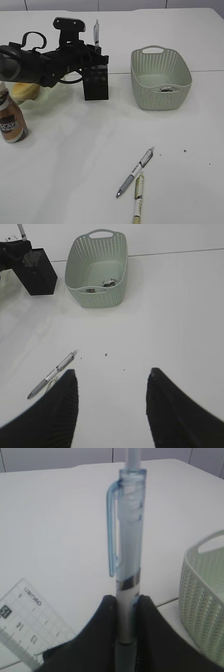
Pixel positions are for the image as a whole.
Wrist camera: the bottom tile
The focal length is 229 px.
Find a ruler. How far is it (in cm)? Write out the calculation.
Position in the image: (24, 623)
Edge pixels: (0, 598), (48, 648)
Size in the image = sqrt((48 - 0)^2 + (648 - 598)^2) = 69 px
Real size ≈ 3.7 cm
Distance = focal length * real size / size in the image = 229 * 3.7 / 69 = 12.3 cm
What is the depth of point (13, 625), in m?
0.112
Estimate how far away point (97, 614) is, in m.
0.097
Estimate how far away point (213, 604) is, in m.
0.204
